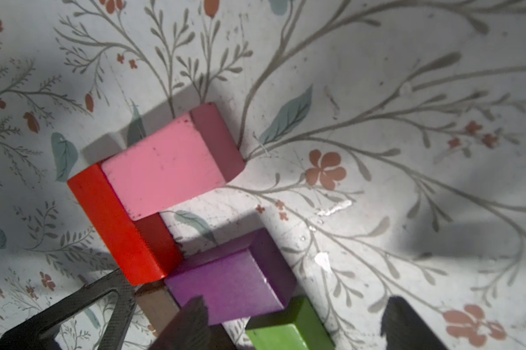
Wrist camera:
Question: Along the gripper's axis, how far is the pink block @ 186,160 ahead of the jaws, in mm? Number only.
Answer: 35

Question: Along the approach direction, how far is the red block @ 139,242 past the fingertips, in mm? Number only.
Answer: 44

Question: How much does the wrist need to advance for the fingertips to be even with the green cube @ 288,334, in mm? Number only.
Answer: 16

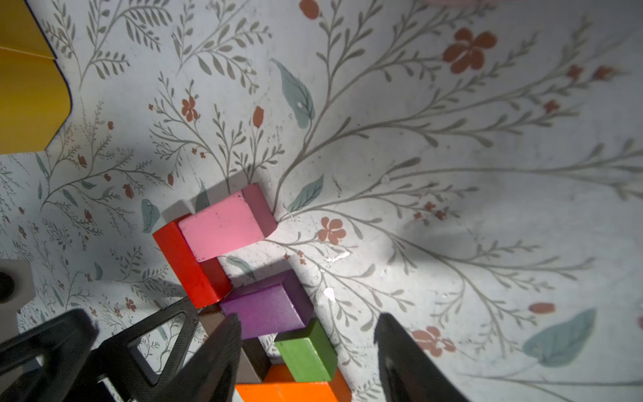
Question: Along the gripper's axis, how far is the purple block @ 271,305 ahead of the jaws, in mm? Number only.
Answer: 34

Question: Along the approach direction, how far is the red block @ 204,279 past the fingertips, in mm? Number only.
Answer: 52

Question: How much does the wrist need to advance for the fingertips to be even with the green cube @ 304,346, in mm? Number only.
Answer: 22

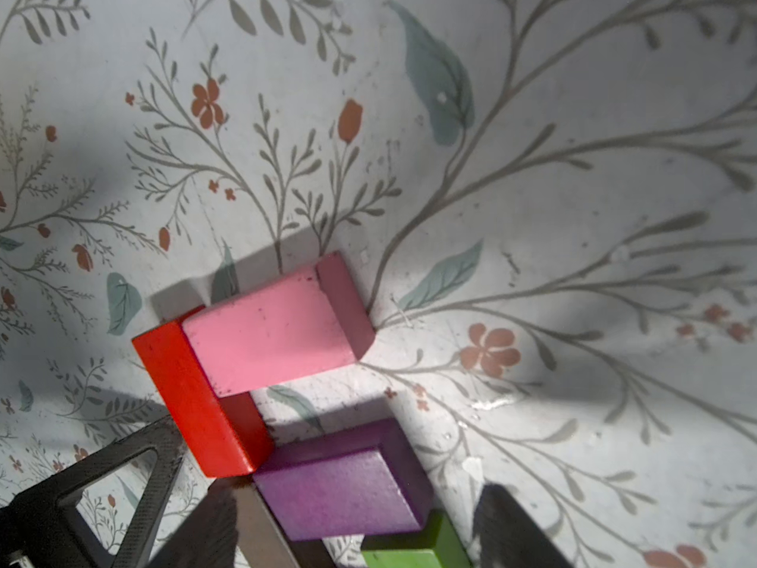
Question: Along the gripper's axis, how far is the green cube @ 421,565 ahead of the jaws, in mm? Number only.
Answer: 14

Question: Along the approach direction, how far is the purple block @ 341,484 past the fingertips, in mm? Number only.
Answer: 28

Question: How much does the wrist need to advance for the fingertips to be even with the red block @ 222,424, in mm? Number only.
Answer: 46

